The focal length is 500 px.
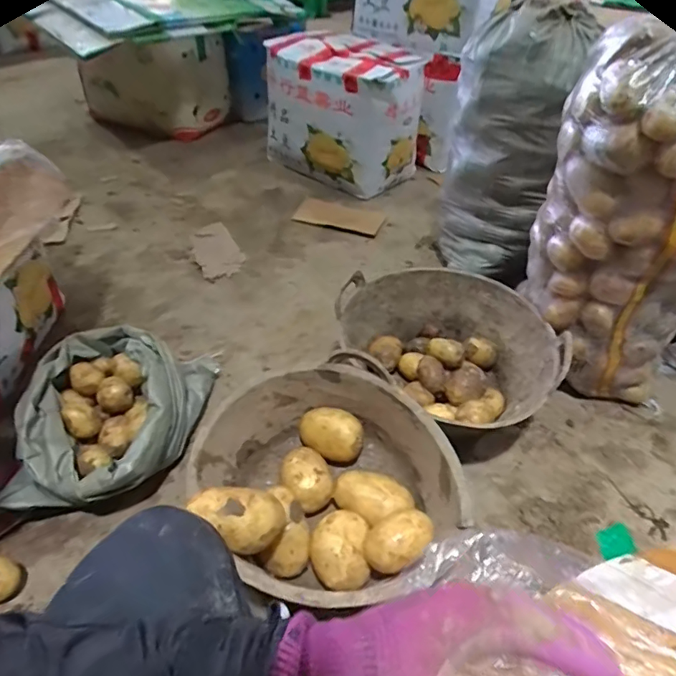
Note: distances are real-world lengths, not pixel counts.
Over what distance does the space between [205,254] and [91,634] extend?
1.11 metres

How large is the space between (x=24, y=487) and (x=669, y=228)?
1026mm

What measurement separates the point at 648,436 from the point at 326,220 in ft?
3.26

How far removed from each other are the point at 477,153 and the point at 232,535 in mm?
934

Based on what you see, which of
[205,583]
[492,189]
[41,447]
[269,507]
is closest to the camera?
[205,583]

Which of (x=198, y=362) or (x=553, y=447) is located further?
(x=198, y=362)

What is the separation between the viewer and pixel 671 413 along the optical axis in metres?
1.00

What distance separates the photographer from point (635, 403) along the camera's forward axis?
39.77 inches

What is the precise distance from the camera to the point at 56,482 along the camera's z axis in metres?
0.76

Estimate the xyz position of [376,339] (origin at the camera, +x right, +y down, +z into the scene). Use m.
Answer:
(0.080, 0.003, 1.035)

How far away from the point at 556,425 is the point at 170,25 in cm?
169.0

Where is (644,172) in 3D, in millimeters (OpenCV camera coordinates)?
(445, -241, 723)

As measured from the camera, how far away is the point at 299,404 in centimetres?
87.4

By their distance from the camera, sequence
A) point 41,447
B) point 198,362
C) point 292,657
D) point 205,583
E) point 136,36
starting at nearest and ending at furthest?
point 292,657
point 205,583
point 41,447
point 198,362
point 136,36

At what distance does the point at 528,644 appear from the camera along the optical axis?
24.6 cm

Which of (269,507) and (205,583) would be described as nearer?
(205,583)

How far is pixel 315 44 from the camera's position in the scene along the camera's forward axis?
5.194ft

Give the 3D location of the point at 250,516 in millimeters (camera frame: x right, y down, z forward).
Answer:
(-109, 223, 635)

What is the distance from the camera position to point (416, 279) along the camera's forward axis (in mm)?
1085

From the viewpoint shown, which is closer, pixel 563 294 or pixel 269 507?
pixel 269 507

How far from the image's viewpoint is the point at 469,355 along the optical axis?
1003mm

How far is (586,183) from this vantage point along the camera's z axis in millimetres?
774

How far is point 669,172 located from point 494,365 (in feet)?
1.50
